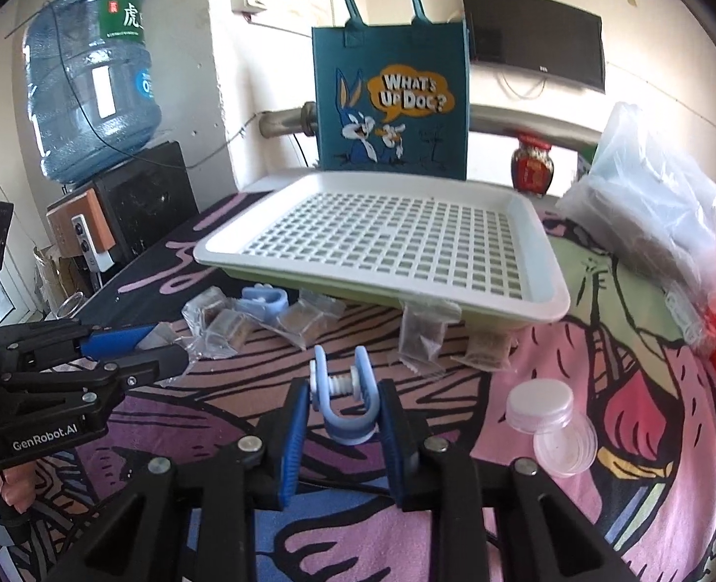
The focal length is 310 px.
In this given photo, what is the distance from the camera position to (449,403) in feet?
0.518

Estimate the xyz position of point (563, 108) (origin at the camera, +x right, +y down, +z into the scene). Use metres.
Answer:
(1.055, -0.940, 1.067)

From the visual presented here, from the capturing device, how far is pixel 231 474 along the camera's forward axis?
6.0 cm

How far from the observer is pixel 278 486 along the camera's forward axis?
6.2 centimetres

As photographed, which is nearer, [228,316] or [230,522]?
[230,522]

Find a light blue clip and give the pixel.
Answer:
[341, 414]

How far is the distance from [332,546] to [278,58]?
2.763 feet

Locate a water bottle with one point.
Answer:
[90,82]

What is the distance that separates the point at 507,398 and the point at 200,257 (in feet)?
0.850

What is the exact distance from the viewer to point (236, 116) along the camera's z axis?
19.31 inches

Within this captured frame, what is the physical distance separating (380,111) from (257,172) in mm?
299

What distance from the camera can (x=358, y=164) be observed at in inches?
19.56

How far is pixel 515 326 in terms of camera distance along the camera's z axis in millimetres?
178

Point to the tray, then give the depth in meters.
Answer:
[552,297], 0.177 meters

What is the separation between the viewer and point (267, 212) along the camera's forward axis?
34.0cm

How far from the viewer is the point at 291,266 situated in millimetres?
211

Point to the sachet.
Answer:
(171, 337)

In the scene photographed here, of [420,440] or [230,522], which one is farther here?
[420,440]

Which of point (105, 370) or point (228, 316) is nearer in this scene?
point (105, 370)

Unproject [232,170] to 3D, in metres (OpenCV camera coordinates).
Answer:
(-0.242, -0.240, 0.525)

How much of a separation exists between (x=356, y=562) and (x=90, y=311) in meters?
0.350
